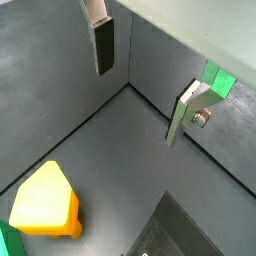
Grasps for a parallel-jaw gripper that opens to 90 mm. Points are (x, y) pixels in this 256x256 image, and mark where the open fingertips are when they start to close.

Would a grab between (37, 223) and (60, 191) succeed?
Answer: No

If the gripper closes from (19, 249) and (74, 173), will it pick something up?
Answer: Yes

